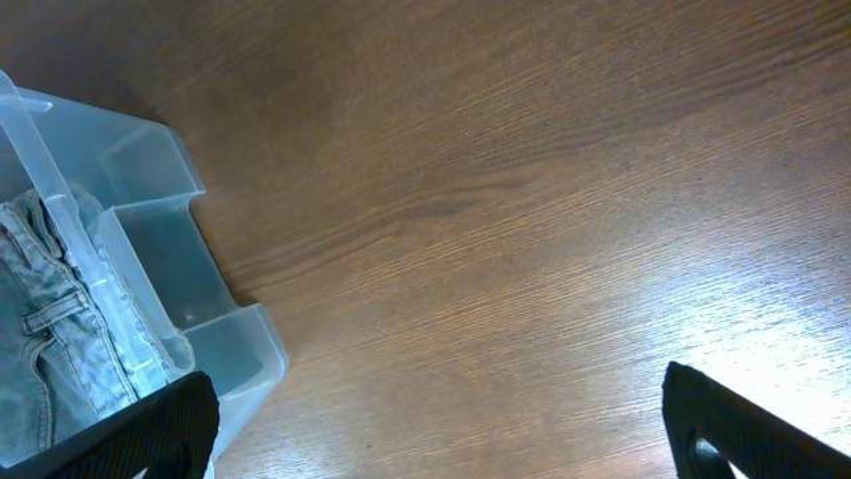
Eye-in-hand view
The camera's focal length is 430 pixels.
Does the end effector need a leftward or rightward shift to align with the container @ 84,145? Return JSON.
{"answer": "left"}
